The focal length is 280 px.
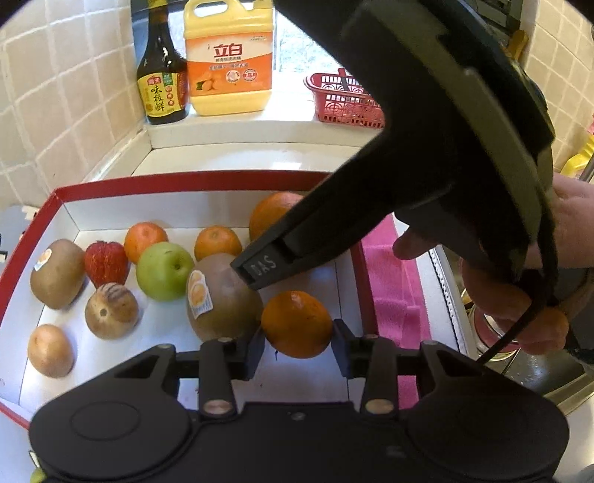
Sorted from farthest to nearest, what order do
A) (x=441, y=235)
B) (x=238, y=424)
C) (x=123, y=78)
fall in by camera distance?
(x=123, y=78) > (x=441, y=235) > (x=238, y=424)

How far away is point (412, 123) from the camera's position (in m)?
0.053

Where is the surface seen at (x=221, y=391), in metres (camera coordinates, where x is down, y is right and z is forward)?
(0.035, -0.021, 0.067)

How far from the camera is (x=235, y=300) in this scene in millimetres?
165

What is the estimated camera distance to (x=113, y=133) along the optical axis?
0.322m

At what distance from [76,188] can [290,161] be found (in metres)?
0.301

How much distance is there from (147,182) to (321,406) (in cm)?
23.5

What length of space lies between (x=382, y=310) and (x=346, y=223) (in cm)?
14.9

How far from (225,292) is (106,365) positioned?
126 mm

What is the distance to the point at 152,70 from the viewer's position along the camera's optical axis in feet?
1.060

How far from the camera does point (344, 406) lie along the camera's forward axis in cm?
6.1

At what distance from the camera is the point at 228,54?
1.092ft

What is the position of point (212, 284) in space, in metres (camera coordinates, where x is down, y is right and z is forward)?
(0.014, -0.054, 0.167)

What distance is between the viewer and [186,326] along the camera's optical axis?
0.656 feet

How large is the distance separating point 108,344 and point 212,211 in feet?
0.500

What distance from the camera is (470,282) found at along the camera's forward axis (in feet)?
0.345

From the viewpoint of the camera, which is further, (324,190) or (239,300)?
(239,300)

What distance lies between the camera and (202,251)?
212mm

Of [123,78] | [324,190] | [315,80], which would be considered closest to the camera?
[324,190]

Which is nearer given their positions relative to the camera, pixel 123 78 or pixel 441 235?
pixel 441 235

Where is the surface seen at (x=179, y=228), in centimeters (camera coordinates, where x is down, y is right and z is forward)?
(-3.4, -12.1, 26.1)

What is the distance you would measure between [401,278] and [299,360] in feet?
0.369

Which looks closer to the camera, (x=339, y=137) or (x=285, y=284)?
(x=285, y=284)
